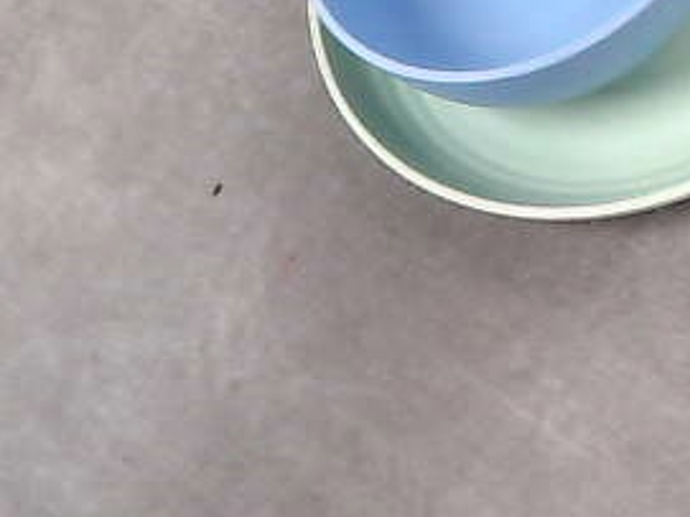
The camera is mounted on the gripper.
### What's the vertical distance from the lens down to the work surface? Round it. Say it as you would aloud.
Twelve inches

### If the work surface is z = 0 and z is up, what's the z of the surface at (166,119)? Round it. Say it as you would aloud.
Zero inches

